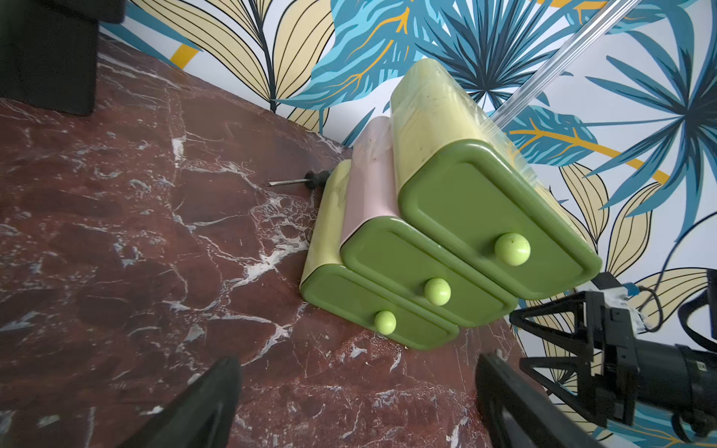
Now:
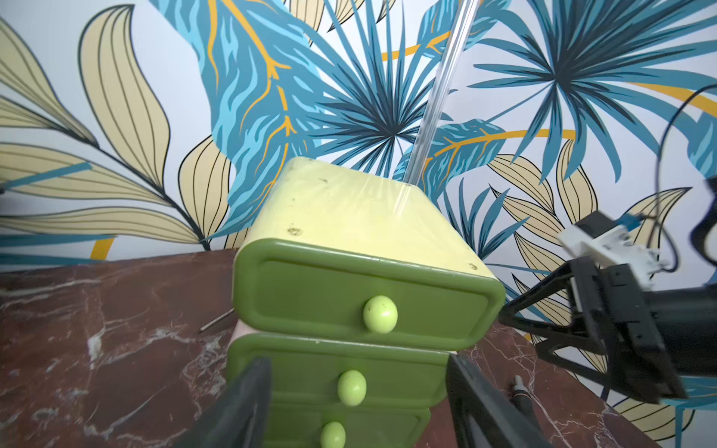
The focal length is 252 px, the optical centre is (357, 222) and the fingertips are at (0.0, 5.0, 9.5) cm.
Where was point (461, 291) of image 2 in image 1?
[572, 257]
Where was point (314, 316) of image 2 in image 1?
[455, 227]
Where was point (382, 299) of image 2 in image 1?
[522, 238]
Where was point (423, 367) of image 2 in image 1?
[490, 298]
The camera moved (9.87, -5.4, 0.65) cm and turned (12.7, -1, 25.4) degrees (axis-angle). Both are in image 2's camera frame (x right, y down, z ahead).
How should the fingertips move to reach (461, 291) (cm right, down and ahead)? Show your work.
In image 1: (572, 257)
Lens distortion: small
Without the rotation = (572, 257) rotated by (-12.7, 1, -25.4) degrees = (589, 213)
Parallax in x = 589 − 461 = 128 px
Pixels from centre = 589 − 357 = 232 px
Depth = (focal length × move right − pixels from centre × move ahead) ÷ parallax = (252 × 9.87 − 232 × 0.65) ÷ 128 = (2487.24 − 150.8) ÷ 128 = 2336.44 ÷ 128 = 18.3 cm
Right of the camera ≈ 7.6 cm
Down from the camera ≈ 4.7 cm
From the fingertips = (right, down, depth) − fingertips = (7.6, 4.7, 18.3) − (0.0, 5.0, 9.5) = (7.6, -0.3, 8.8) cm
Would the fingertips close on that exact spot? no
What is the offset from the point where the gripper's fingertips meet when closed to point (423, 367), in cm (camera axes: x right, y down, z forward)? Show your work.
In image 1: (490, 298)
Lens distortion: small
Without the rotation = (490, 298) rotated by (-12.7, 1, -25.4) degrees = (539, 290)
Parallax in x = 539 − 423 = 116 px
Pixels from centre = 539 − 357 = 182 px
Depth = (focal length × move right − pixels from centre × move ahead) ÷ parallax = (252 × 9.87 − 182 × 0.65) ÷ 116 = (2487.24 − 118.3) ÷ 116 = 2368.94 ÷ 116 = 20.4 cm
Right of the camera ≈ 5.3 cm
Down from the camera ≈ 11.0 cm
From the fingertips = (right, down, depth) − fingertips = (5.3, 11.0, 20.4) − (0.0, 5.0, 9.5) = (5.3, 6.0, 10.9) cm
Would the fingertips close on that exact spot? no
